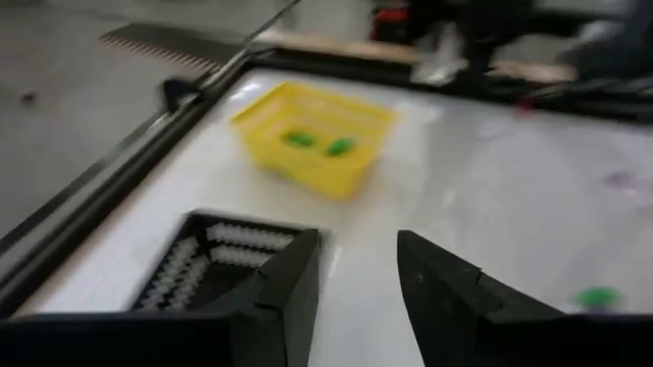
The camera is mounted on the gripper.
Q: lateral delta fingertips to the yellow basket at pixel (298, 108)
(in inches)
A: 2.0 inches left.
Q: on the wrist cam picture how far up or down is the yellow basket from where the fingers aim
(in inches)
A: 0.2 inches up.
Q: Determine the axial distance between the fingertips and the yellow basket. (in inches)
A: ~13.0 inches.
